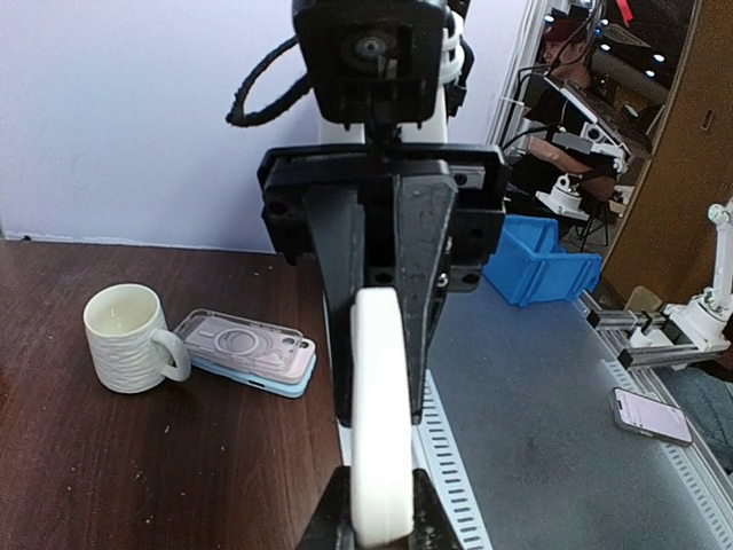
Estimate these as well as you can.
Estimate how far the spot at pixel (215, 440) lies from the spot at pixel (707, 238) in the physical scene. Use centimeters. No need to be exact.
~281 centimeters
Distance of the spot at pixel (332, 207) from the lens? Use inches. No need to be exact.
~5 inches
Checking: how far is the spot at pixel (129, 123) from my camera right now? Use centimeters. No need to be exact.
~53 centimeters
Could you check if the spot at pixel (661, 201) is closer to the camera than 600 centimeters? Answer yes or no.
yes
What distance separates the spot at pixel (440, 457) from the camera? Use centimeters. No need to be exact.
~38 centimeters
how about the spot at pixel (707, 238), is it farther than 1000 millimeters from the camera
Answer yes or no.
yes
